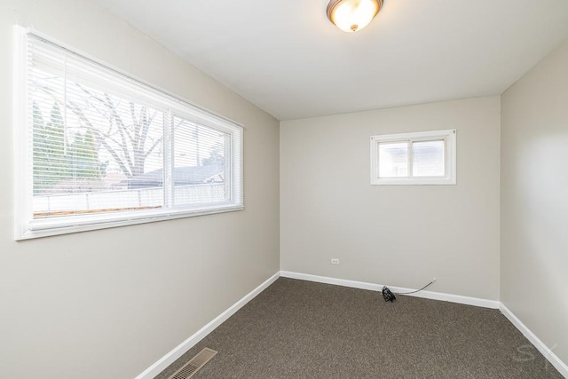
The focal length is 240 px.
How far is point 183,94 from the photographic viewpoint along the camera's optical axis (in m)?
2.07

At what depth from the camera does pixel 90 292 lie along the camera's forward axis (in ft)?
4.70

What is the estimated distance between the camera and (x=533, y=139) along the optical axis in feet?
7.14

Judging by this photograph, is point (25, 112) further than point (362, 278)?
No

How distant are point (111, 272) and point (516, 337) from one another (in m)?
3.41

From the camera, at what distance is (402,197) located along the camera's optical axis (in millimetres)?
3197

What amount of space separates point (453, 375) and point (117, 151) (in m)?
2.90

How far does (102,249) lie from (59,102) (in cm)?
87

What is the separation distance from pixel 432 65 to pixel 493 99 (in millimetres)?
1306

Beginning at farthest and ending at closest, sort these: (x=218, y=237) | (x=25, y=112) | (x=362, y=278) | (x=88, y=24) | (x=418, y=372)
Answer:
1. (x=362, y=278)
2. (x=218, y=237)
3. (x=418, y=372)
4. (x=88, y=24)
5. (x=25, y=112)

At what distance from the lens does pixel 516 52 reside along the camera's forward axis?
193cm

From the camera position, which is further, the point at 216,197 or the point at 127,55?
the point at 216,197

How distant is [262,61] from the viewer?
82.6 inches

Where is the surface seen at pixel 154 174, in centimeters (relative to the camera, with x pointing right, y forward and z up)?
(-102, 190, 12)

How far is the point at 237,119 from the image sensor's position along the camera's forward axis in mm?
2801

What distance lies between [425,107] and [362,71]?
1350 mm

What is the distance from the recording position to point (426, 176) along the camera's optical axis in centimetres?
313

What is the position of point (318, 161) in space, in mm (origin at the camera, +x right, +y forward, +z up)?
(515, 3646, 415)

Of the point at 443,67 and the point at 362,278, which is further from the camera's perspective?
the point at 362,278

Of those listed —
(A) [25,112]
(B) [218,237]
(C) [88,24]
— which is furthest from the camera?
(B) [218,237]

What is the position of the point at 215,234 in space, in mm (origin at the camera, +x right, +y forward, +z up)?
(-700, 2461, -461)

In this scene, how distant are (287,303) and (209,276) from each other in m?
1.10

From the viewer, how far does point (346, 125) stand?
3477mm
